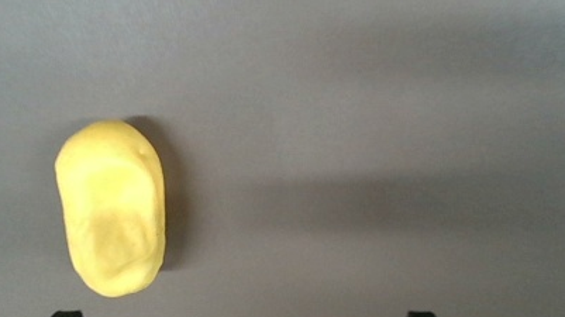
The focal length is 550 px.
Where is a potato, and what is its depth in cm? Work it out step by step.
Position in the image: (113, 207)
Opposite edges: (100, 121), (129, 293)
Size in pixels = √((129 − 100)² + (293 − 121)²) = 174 px
Physical size ≈ 8.7 cm
Distance = focal length × physical size / size in pixels = 550 × 8.7 / 174 = 27.5 cm
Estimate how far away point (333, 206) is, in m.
0.303
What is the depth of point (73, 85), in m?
0.297
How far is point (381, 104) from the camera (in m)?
0.291
